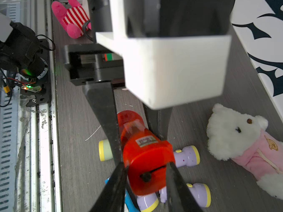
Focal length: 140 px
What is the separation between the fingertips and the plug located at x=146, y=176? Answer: 0.3 inches, roughly.
